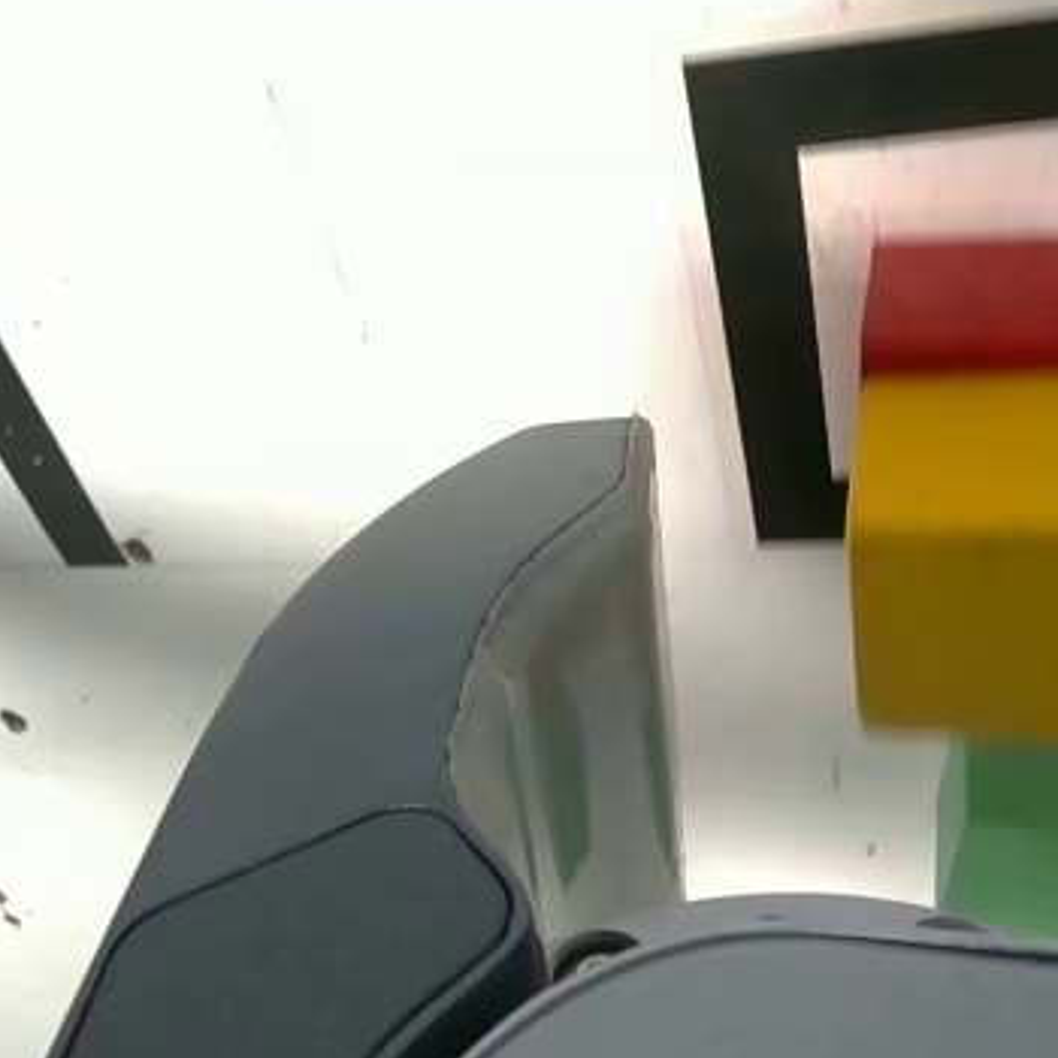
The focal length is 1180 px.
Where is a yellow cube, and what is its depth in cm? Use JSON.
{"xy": [1002, 530], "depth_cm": 15.8}
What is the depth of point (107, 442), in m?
0.287
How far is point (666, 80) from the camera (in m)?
0.206
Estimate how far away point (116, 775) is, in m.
0.376
